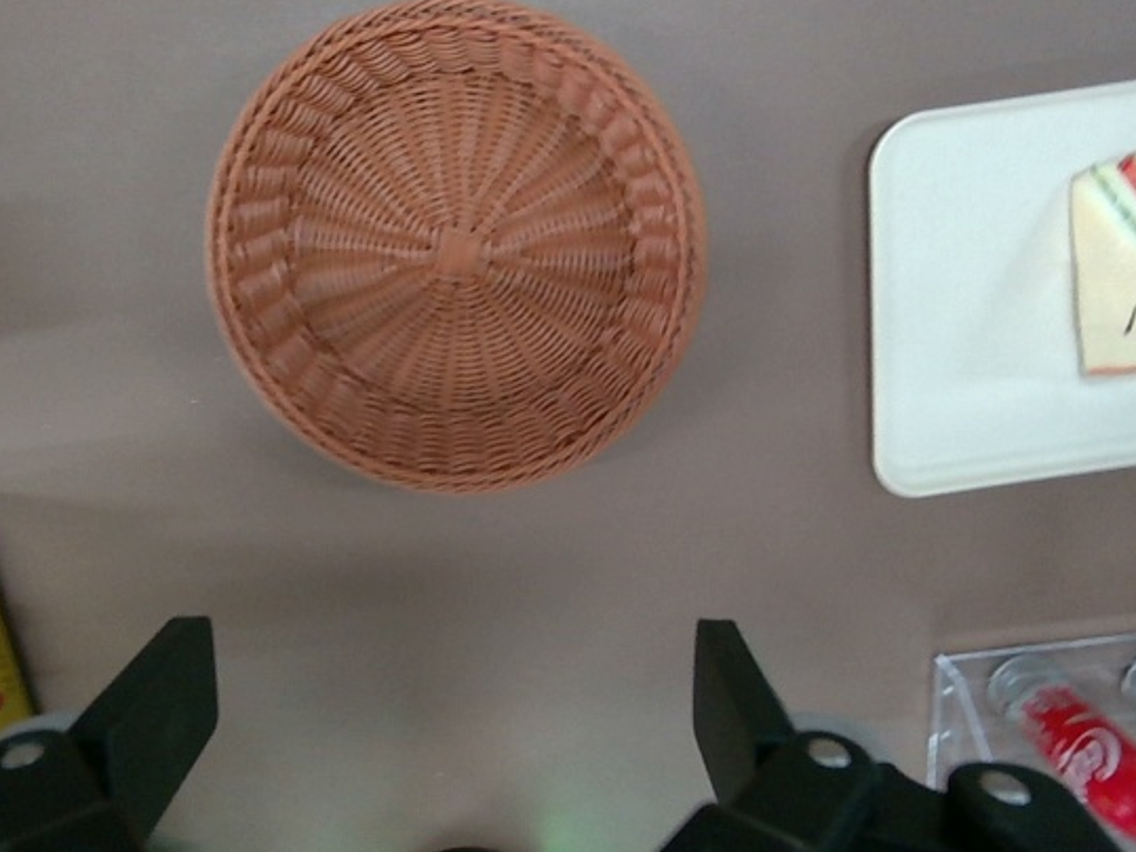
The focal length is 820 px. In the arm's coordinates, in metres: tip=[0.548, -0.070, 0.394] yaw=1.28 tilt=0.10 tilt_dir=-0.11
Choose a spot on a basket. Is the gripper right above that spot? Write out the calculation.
Basket: at (458, 211)
Where the gripper would land: (488, 298)
Gap right in the image ≈ -0.019 m
Gap up in the image ≈ 0.055 m
Image right, in the arm's axes = (cos(yaw), sin(yaw)) = (cos(1.28), sin(1.28)) = (0.287, 0.958)
Image up, in the arm's axes = (-sin(yaw), cos(yaw)) = (-0.958, 0.287)
Move = gap right · image right + gap up · image up = -0.019 · (0.287, 0.958) + 0.055 · (-0.958, 0.287) = (-0.058, -0.002) m
New position = tip + move = (0.548, -0.070) + (-0.058, -0.002) = (0.490, -0.072) m
Length of the move = √((-0.058)² + (-0.002)²) = 0.058 m
Lined up (within 0.02 m)? 0.058 ≥ 0.02, so no
